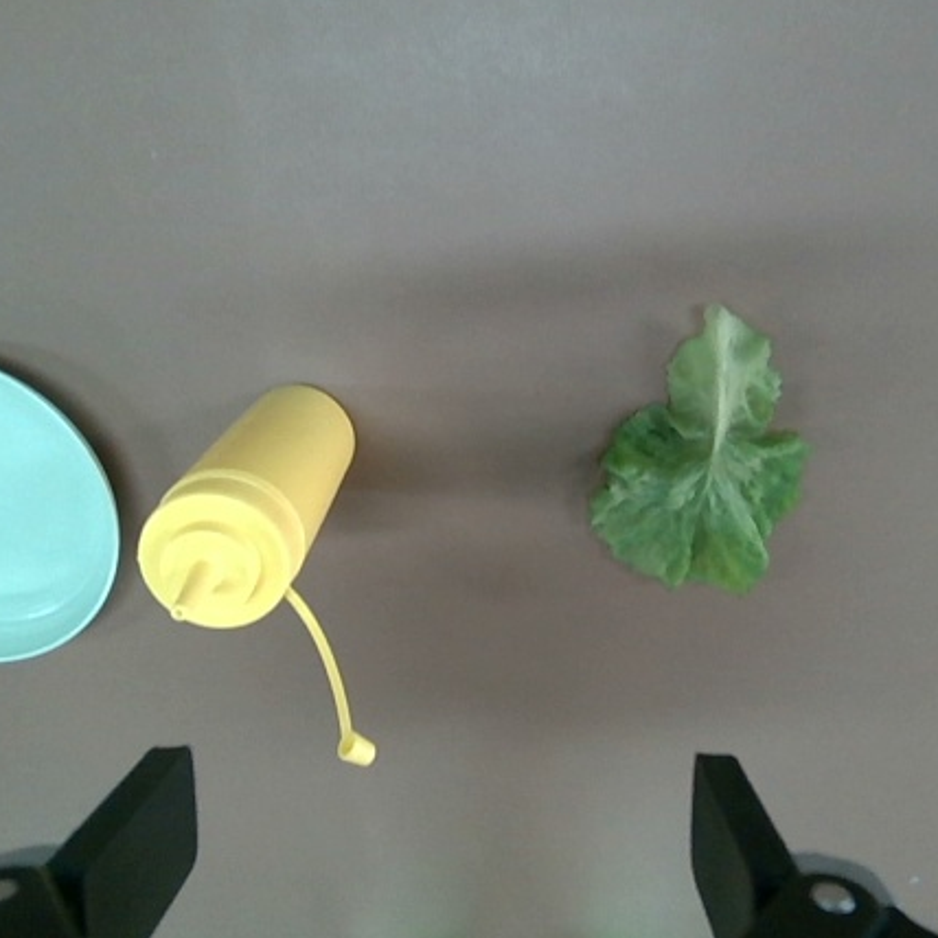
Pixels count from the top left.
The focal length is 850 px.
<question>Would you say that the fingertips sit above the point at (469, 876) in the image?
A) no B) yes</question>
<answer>B</answer>
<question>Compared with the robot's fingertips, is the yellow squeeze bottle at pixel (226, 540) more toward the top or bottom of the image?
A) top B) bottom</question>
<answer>A</answer>
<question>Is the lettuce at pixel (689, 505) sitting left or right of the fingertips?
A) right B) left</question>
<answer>A</answer>
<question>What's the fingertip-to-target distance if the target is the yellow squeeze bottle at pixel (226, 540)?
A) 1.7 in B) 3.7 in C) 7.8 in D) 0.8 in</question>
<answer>C</answer>
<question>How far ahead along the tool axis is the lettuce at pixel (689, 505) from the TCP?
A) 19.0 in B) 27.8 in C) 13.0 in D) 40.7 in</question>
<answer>C</answer>
